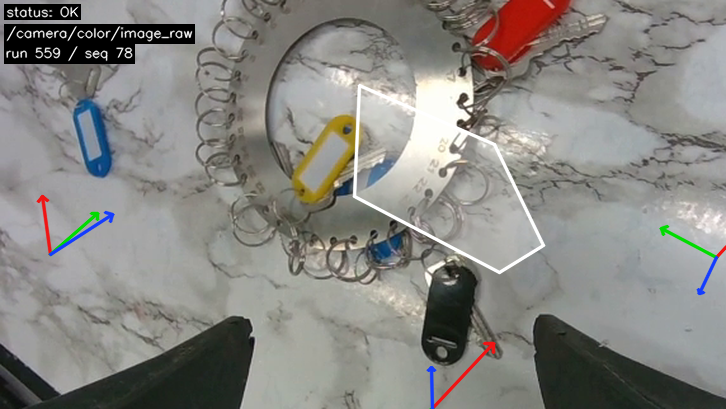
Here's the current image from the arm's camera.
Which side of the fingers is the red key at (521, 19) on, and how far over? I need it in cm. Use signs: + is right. 5.5
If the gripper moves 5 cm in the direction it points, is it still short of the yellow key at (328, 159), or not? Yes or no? Yes.
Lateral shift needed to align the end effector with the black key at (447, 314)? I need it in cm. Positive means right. 2.4
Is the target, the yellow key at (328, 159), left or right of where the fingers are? left
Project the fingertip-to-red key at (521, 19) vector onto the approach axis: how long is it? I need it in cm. 13.5
